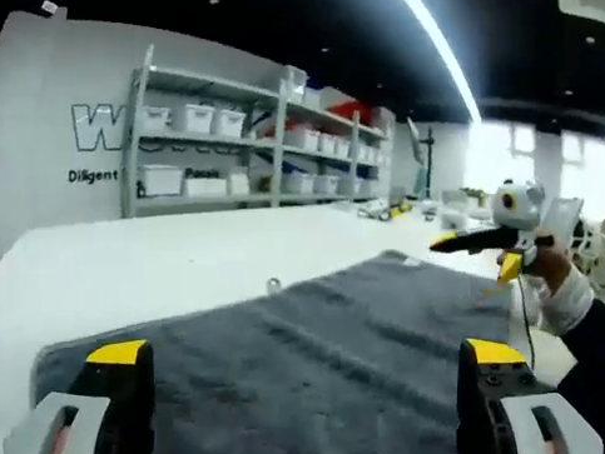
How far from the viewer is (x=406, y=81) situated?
3.808 m

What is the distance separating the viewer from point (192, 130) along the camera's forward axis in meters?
1.983

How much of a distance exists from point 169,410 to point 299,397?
10.9 cm

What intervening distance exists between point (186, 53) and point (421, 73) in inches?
135.71

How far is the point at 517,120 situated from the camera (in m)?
3.847

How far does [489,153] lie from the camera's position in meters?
4.416

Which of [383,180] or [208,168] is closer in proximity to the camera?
[208,168]

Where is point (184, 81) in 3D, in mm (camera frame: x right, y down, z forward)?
(-1078, -1333, 1999)

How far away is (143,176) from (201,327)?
7.320 feet

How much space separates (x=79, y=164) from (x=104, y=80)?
84.7cm

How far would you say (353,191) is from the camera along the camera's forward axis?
157.19 inches

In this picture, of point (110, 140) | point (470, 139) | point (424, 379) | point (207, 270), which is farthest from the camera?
point (470, 139)

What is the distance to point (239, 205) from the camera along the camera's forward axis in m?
3.168

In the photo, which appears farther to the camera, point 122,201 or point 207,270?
point 122,201

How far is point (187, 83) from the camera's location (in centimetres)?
203.4

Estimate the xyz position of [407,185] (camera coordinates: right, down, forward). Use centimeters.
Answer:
(225.7, -88.8, 534.5)

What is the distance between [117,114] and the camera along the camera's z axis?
193.5 cm

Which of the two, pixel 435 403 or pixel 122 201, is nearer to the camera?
pixel 435 403

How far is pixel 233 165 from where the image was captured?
3.059 metres

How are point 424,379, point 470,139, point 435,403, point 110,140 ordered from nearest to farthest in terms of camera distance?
point 435,403
point 424,379
point 110,140
point 470,139

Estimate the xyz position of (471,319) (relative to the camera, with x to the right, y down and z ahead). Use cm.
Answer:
(24.8, 13.5, 31.5)

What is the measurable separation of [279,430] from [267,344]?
0.117 m

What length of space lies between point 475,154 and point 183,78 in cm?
547.3
